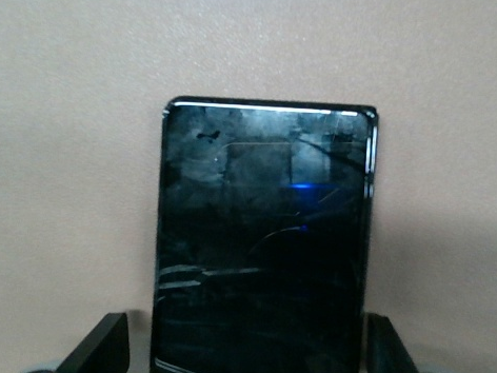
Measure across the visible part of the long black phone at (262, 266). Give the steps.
True size ≈ 6.9 cm
Edge pixels: (155, 261), (367, 272)
Apparent size = √((367 - 155)² + (272 - 261)²) = 212 px
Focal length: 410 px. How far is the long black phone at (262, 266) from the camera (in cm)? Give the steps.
Depth = focal length · true size / apparent size = 410 · 6.9 / 212 = 13.3 cm
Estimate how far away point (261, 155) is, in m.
0.129
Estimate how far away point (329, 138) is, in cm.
12.7
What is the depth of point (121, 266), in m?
0.151
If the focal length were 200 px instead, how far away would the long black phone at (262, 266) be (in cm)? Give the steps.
Depth = focal length · true size / apparent size = 200 · 6.9 / 212 = 6.5 cm
